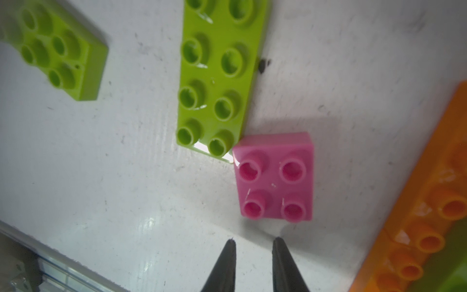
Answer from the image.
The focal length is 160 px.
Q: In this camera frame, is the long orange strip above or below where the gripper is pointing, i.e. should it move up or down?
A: Up
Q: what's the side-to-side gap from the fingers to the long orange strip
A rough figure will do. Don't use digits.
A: Right by seventy-one millimetres
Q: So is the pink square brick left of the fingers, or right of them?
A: Right
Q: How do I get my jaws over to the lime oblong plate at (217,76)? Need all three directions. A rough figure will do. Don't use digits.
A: Left by thirteen millimetres; up by eighty-two millimetres; forward by fourteen millimetres
